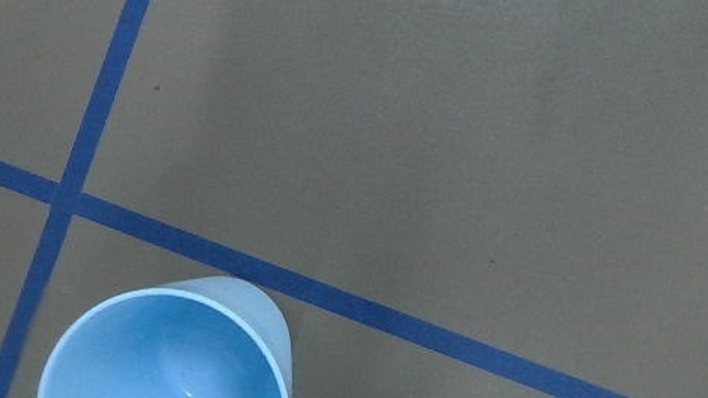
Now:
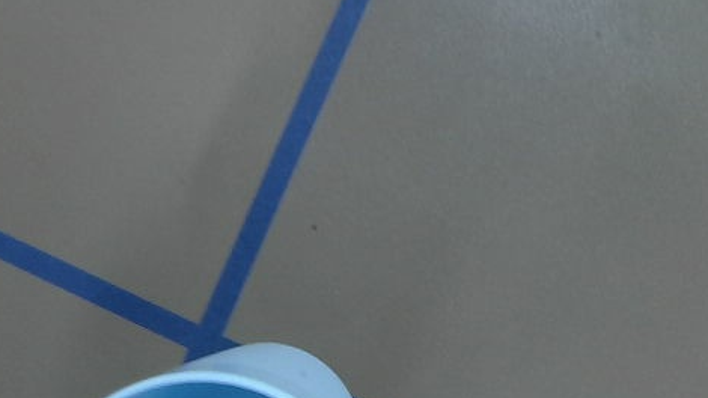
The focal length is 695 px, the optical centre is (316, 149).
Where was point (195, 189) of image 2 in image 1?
[48, 60]
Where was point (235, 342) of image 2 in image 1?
[93, 196]
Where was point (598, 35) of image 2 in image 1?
out of view
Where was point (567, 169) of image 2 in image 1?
[382, 18]
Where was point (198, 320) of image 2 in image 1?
[57, 179]
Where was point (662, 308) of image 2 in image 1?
[472, 138]
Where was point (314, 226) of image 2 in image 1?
[157, 87]
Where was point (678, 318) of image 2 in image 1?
[488, 147]
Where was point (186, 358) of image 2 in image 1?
[49, 213]
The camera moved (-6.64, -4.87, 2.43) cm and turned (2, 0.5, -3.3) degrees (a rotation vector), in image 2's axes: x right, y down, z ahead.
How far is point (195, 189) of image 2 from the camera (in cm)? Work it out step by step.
Match in image 1: (48, 60)
Lens distortion: small
With the camera's turn undone = (48, 60) rotated by (-2, -0.5, 3.3) degrees = (47, 69)
Parallax in x = 47 - 195 = -148 px
Pixels from centre = 47 - 316 = -269 px
Depth = (focal length * move right - pixels from centre * move ahead) / parallax = (695 * (-6.64) - (-269) * 2.43) / (-148) = (-4614.8 - (-653.67)) / (-148) = -3961.13 / (-148) = 26.8 cm
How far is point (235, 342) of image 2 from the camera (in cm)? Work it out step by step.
Match in image 1: (93, 196)
Lens distortion: small
With the camera's turn undone = (93, 196) rotated by (-2, -0.5, 3.3) degrees = (83, 207)
Parallax in x = 83 - 235 = -152 px
Pixels from centre = 83 - 316 = -233 px
Depth = (focal length * move right - pixels from centre * move ahead) / parallax = (695 * (-6.64) - (-233) * 2.43) / (-152) = (-4614.8 - (-566.19)) / (-152) = -4048.61 / (-152) = 26.6 cm
